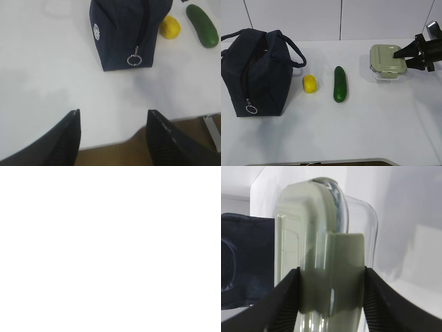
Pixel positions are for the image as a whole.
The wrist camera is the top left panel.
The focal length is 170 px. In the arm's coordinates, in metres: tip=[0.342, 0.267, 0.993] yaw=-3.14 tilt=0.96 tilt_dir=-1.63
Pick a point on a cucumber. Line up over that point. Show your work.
Cucumber: at (202, 25)
Going straight down, the gripper lands at: (101, 164)
Error right in the image ≈ 0.245 m
Error up in the image ≈ 0.320 m
Image right, in the arm's axes = (cos(yaw), sin(yaw)) = (cos(-3.14), sin(-3.14)) = (-1.000, -0.002)
Image up, in the arm's axes = (-sin(yaw), cos(yaw)) = (0.002, -1.000)
Move = error right × image right + error up × image up = 0.245 × (-1.000, -0.002) + 0.320 × (0.002, -1.000) = (-0.244, -0.320) m
Target = tip + move = (0.342, 0.267) + (-0.244, -0.320) = (0.098, -0.053) m
Length of the move = √((-0.244)² + (-0.320)²) = 0.402 m
Lined up before the move (within 0.02 m)? 0.402 ≥ 0.02, so no
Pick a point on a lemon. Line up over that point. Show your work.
Lemon: at (170, 27)
Going straight down, the gripper lands at: (101, 164)
Error right in the image ≈ 0.153 m
Error up in the image ≈ 0.296 m
Image right, in the arm's axes = (cos(yaw), sin(yaw)) = (cos(-3.14), sin(-3.14)) = (-1.000, -0.002)
Image up, in the arm's axes = (-sin(yaw), cos(yaw)) = (0.002, -1.000)
Move = error right × image right + error up × image up = 0.153 × (-1.000, -0.002) + 0.296 × (0.002, -1.000) = (-0.152, -0.296) m
Target = tip + move = (0.342, 0.267) + (-0.152, -0.296) = (0.190, -0.029) m
Length of the move = √((-0.152)² + (-0.296)²) = 0.333 m
Lined up before the move (within 0.02 m)? 0.333 ≥ 0.02, so no
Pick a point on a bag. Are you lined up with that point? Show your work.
Bag: at (126, 31)
Going straight down, the gripper lands at: (101, 164)
Error right in the image ≈ 0.028 m
Error up in the image ≈ 0.182 m
Image right, in the arm's axes = (cos(yaw), sin(yaw)) = (cos(-3.14), sin(-3.14)) = (-1.000, -0.002)
Image up, in the arm's axes = (-sin(yaw), cos(yaw)) = (0.002, -1.000)
Move = error right × image right + error up × image up = 0.028 × (-1.000, -0.002) + 0.182 × (0.002, -1.000) = (-0.028, -0.182) m
Target = tip + move = (0.342, 0.267) + (-0.028, -0.182) = (0.314, 0.085) m
Length of the move = √((-0.028)² + (-0.182)²) = 0.184 m
Lined up (within 0.02 m)? 0.184 ≥ 0.02, so no
